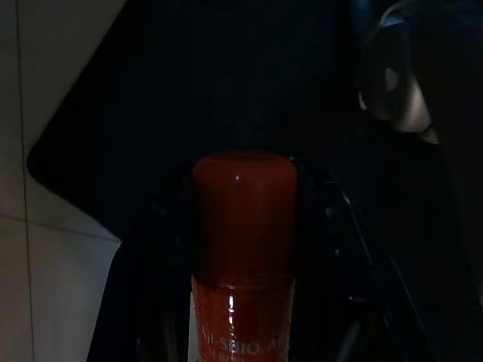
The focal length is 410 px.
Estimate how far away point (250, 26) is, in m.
0.607
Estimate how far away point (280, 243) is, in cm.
8.7
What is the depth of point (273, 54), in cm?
60.7
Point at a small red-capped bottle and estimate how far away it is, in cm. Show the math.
Position in the image: (246, 189)
Endpoints: (197, 257), (291, 258)
Size in the image = √((291 - 197)² + (258 - 257)²) = 94 px
Real size ≈ 2.1 cm
Distance = focal length × real size / size in the image = 410 × 2.1 / 94 = 9.2 cm
